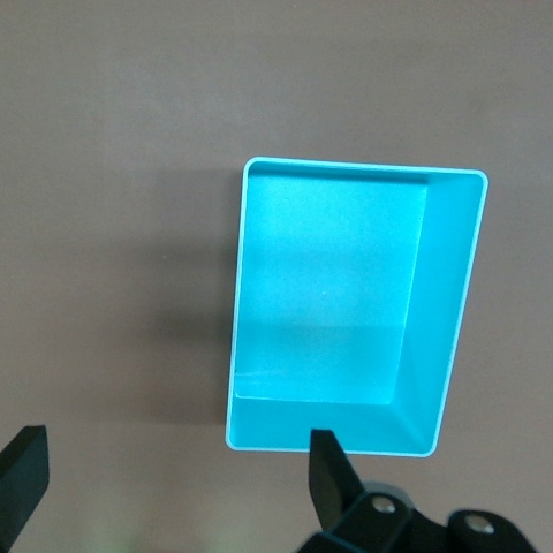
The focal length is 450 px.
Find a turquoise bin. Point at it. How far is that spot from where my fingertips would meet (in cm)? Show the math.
Where the fingertips would meet: pixel (183, 440), depth ≈ 16.4 cm
Turquoise bin: pixel (356, 252), depth ≈ 54.9 cm
Forward = object depth − fingertip depth = 54.9 − 16.4 = 38.5 cm
Right of the fingertips ≈ 18.9 cm
Down from the fingertips ≈ -9.1 cm
Distance = √(forward² + right² + down²) = √(38.5² + 18.9² + (-9.1)²) = 43.8 cm
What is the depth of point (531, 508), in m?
0.639
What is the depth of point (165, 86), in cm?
50.4
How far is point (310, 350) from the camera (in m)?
0.580
